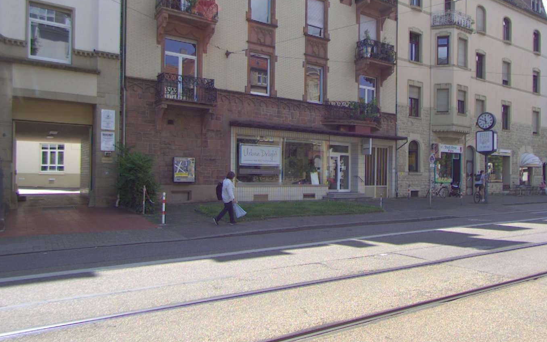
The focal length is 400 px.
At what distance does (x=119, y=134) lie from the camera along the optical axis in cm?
1621

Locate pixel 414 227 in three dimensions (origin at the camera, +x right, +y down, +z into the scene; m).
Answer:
(4.13, 1.58, 11.55)

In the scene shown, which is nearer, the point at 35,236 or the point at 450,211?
the point at 35,236

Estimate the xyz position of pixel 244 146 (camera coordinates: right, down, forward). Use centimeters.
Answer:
(-138, -114, 1922)

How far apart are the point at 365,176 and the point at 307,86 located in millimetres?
6626

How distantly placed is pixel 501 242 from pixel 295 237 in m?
4.63

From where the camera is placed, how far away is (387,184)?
24969 millimetres

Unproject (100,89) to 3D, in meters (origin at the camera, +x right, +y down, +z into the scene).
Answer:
(-6.72, -3.05, 15.59)

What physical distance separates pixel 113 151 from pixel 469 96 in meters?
25.6

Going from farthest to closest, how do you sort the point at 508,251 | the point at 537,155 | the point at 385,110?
the point at 537,155 > the point at 385,110 > the point at 508,251

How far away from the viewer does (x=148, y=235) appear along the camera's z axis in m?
9.60

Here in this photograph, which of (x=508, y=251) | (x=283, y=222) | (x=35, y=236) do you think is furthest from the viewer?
(x=283, y=222)

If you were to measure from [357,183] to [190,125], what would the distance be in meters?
10.6

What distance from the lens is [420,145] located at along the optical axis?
86.9ft

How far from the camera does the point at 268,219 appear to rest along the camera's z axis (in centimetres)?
1267

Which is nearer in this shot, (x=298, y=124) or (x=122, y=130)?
(x=122, y=130)

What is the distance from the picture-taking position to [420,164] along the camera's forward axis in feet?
86.8

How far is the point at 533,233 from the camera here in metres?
10.3

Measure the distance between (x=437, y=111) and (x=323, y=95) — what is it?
956cm

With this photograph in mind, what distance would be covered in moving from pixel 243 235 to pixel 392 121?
17649 mm

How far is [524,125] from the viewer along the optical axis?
1345 inches

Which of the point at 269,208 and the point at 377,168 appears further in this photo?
the point at 377,168

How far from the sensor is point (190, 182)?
58.5 ft
